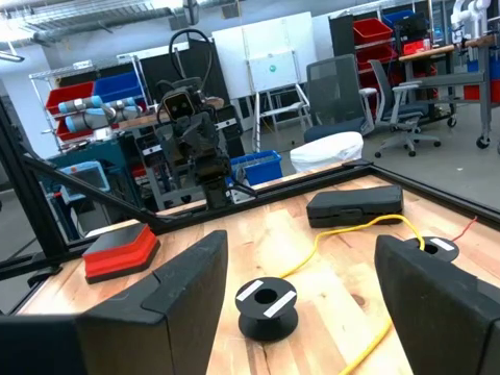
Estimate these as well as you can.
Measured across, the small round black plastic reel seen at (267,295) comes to 6 cm.
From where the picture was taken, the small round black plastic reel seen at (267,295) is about 38 cm away.
